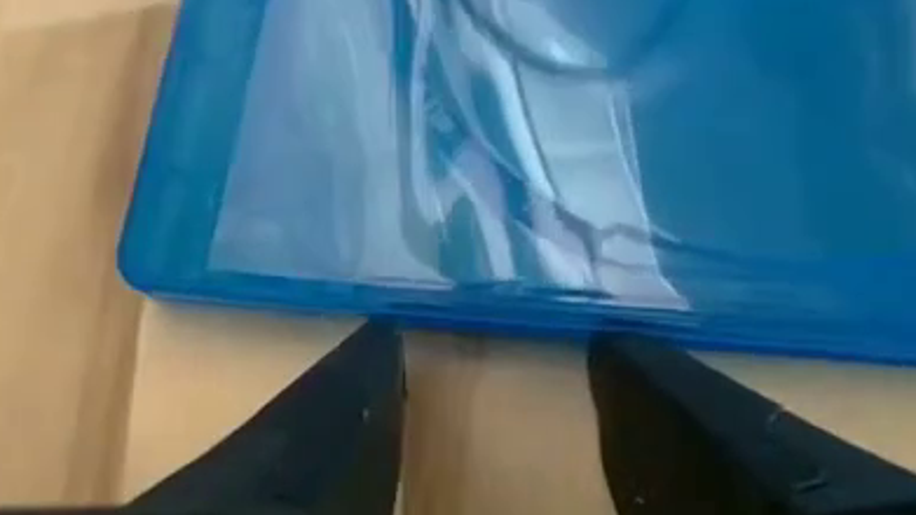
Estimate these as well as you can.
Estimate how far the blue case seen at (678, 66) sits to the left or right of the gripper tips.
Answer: Right 0.031 m
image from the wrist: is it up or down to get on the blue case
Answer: Up
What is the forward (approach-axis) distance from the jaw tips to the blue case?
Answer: About 0.027 m
